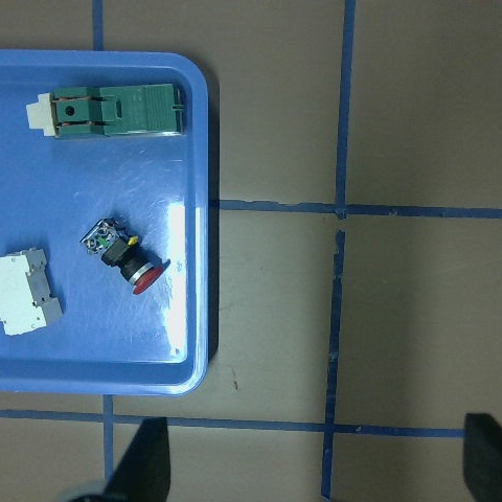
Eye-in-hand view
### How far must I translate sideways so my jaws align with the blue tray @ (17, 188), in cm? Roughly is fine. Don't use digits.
left by twenty-eight centimetres

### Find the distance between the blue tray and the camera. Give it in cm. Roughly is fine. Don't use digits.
forty-nine centimetres

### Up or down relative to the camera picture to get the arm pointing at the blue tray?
up

